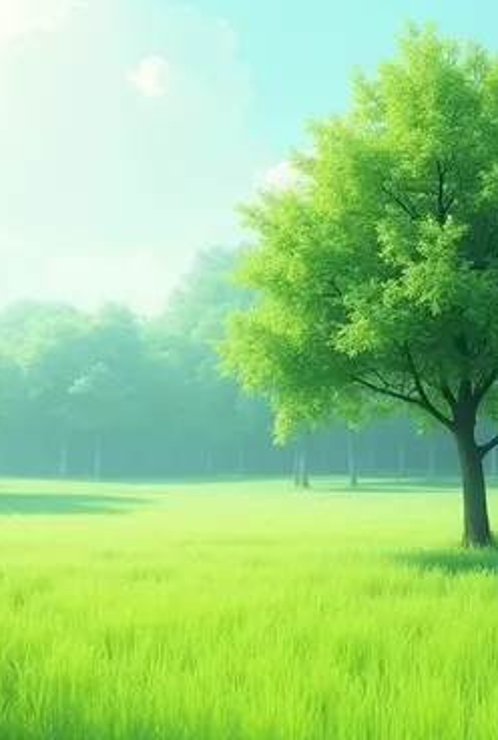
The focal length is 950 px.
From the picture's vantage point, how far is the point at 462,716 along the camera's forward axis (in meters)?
4.88

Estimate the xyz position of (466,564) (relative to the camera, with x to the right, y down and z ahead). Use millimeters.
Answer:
(4355, 3850, 18968)

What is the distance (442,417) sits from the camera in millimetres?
24825

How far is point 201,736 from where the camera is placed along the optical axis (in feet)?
14.8

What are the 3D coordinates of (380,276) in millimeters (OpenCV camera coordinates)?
(3211, -2281, 22948)

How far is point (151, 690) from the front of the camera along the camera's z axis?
5937 millimetres

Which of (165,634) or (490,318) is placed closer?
(165,634)

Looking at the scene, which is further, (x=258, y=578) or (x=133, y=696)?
(x=258, y=578)

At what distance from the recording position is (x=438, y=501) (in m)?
57.2

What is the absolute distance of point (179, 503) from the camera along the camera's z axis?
5311 cm

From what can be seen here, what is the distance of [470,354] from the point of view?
22120 millimetres

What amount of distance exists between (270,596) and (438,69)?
15.2 metres

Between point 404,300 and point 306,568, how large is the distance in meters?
6.68

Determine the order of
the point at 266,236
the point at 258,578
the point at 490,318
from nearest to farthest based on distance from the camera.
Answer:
1. the point at 258,578
2. the point at 490,318
3. the point at 266,236

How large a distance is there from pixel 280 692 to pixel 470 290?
15.0 metres

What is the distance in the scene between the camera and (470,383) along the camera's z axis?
24.1m

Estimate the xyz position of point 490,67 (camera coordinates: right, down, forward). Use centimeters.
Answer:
(616, -769, 2356)

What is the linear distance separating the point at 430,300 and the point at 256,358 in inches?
205

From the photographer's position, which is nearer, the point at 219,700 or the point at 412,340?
the point at 219,700

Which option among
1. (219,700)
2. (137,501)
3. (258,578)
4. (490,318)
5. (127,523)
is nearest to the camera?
(219,700)

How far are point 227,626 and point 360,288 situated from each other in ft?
40.8

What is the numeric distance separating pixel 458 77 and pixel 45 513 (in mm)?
27141

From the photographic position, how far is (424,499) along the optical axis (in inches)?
2371
